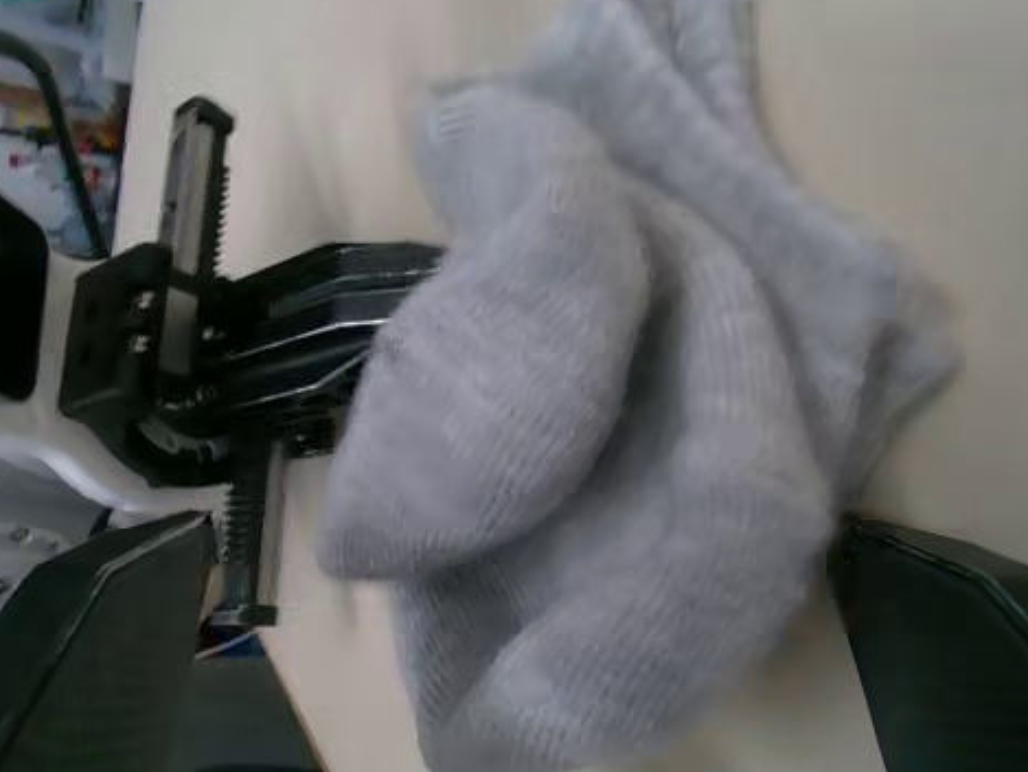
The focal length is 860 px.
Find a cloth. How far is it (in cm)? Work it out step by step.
Location: (619, 424)
Opposite edges: (321, 538), (852, 222)
Span in pixels = sqrt((852 - 321)^2 + (538 - 222)^2) = 618 px
Real span ≈ 7.0 cm
Depth = focal length * real span / span in pixels = 860 * 7.0 / 618 = 9.7 cm
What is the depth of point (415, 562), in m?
0.099
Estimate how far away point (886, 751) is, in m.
0.086
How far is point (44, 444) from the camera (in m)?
0.187
